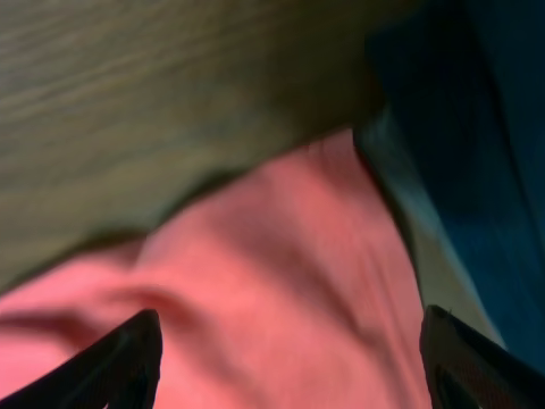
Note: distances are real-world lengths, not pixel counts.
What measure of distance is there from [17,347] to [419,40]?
231 mm

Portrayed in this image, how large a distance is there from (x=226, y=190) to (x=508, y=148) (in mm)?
109

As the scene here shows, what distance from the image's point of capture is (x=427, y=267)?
6.04 inches

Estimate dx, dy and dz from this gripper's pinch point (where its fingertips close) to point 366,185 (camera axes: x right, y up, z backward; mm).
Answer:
(34, 42, -53)

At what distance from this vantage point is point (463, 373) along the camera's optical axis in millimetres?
71

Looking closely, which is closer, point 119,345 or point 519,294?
point 119,345

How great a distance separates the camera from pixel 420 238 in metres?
0.151

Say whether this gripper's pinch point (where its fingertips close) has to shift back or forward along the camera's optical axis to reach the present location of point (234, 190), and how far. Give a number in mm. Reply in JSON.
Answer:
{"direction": "forward", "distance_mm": 62}

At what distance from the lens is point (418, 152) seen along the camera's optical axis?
0.136 m

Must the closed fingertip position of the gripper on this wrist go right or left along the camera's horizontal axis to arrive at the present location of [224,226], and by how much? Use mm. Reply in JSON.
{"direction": "left", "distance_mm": 25}

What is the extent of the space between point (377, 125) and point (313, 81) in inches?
1.20

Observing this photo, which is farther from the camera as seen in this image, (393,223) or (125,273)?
(125,273)

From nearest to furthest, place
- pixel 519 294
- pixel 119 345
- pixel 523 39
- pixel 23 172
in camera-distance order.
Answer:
pixel 119 345 → pixel 523 39 → pixel 519 294 → pixel 23 172

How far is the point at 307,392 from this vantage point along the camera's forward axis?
173mm

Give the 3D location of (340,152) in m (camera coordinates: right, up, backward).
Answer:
(0.027, 0.021, -0.147)

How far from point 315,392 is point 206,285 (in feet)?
0.237

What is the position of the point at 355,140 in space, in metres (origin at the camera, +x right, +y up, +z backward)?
(0.033, 0.026, -0.145)

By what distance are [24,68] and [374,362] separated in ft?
0.656

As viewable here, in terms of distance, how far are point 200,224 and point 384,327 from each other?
0.303 ft

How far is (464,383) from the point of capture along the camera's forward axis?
0.071 m

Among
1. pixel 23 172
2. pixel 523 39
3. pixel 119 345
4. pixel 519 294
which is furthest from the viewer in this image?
pixel 23 172

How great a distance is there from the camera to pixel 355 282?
0.518ft

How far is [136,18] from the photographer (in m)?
0.150

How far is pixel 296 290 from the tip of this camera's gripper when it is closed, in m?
0.068

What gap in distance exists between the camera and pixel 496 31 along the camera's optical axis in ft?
0.386

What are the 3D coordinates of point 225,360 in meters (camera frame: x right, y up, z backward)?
(-0.022, -0.074, -0.175)

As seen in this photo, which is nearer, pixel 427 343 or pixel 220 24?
pixel 427 343
